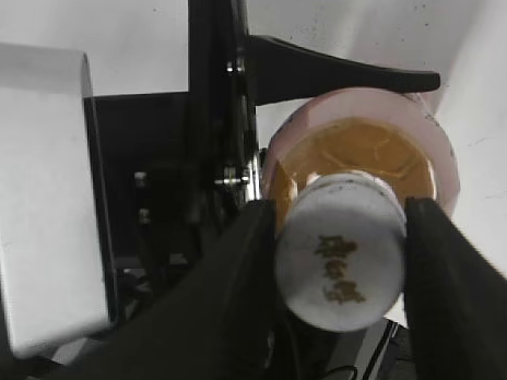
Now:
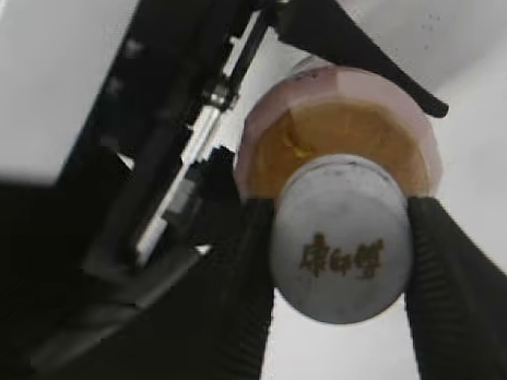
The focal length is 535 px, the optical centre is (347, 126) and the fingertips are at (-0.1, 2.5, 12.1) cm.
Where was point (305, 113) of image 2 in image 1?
[288, 158]
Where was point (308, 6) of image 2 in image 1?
[265, 64]
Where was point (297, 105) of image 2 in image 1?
[282, 154]
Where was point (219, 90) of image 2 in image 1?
[228, 173]
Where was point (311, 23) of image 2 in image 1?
[277, 76]
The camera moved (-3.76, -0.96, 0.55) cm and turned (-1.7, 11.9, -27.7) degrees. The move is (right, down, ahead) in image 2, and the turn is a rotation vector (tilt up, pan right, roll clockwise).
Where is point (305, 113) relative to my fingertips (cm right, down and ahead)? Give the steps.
In image 1: (288, 158)
Lens distortion: small
Without the rotation = (288, 158) rotated by (1.7, -11.9, 27.7) degrees = (171, 84)
Parallax in x = 171 - 305 = -134 px
Pixels from centre = 171 - 347 = -176 px
Depth = (focal length * move right - pixels from centre * move ahead) / parallax = (535 * (-3.76) - (-176) * 0.55) / (-134) = (-2011.6 - (-96.8)) / (-134) = -1914.8 / (-134) = 14.3 cm
Right of the camera = (x - centre x) * depth / focal length = (305 - 347) * 14.3 / 535 = -1.1 cm
Down from the camera = (y - centre y) * depth / focal length = (113 - 126) * 14.3 / 535 = -0.3 cm
From the fingertips = (right, down, depth) - fingertips = (-1.1, -0.3, 14.3) - (-0.1, 2.5, 12.1) = (-1.0, -2.8, 2.2) cm
Would the fingertips close on that exact spot? no
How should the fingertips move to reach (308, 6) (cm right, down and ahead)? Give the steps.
In image 1: (265, 64)
Lens distortion: small
Without the rotation = (265, 64) rotated by (1.7, -11.9, 27.7) degrees = (195, -15)
Parallax in x = 195 - 308 = -113 px
Pixels from centre = 195 - 347 = -152 px
Depth = (focal length * move right - pixels from centre * move ahead) / parallax = (535 * (-3.76) - (-152) * 0.55) / (-113) = (-2011.6 - (-83.6)) / (-113) = -1928 / (-113) = 17.1 cm
Right of the camera = (x - centre x) * depth / focal length = (308 - 347) * 17.1 / 535 = -1.2 cm
Down from the camera = (y - centre y) * depth / focal length = (6 - 126) * 17.1 / 535 = -3.8 cm
From the fingertips = (right, down, depth) - fingertips = (-1.2, -3.8, 17.1) - (-0.1, 2.5, 12.1) = (-1.1, -6.3, 5.0) cm
Would the fingertips close on that exact spot? no
